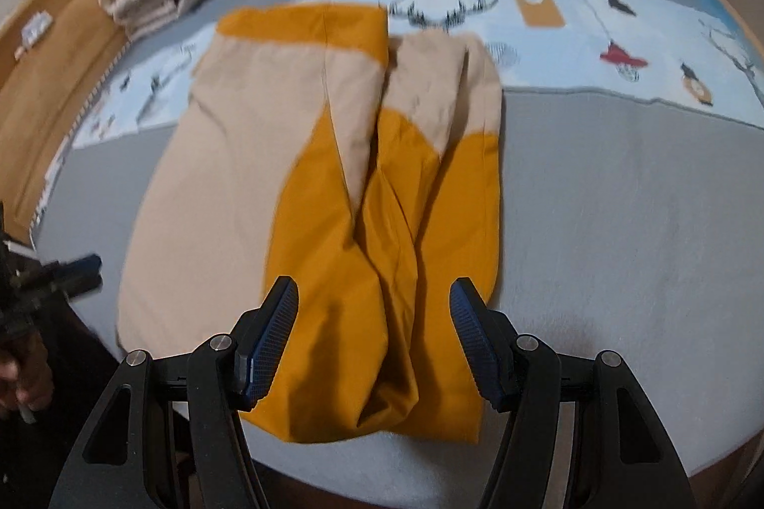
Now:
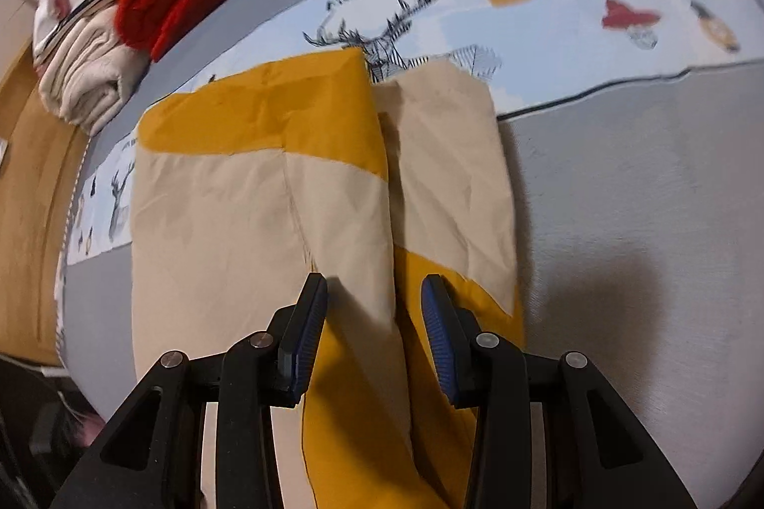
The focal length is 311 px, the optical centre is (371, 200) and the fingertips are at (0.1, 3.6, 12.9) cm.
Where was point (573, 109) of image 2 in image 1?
[558, 99]
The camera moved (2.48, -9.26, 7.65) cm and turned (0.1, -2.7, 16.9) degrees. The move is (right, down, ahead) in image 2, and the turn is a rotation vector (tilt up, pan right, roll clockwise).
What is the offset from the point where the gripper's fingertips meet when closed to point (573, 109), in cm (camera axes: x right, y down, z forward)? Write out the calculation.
In image 1: (558, 99)
Lens distortion: too large to triangulate
Estimated depth ≈ 17.5 cm
Right of the camera ≈ 13.9 cm
Down from the camera ≈ -6.2 cm
From the fingertips = (right, down, depth) − fingertips = (13.9, -6.2, 17.5) − (0.1, 3.6, 12.9) = (13.8, -9.8, 4.6) cm
Between the fingers? no
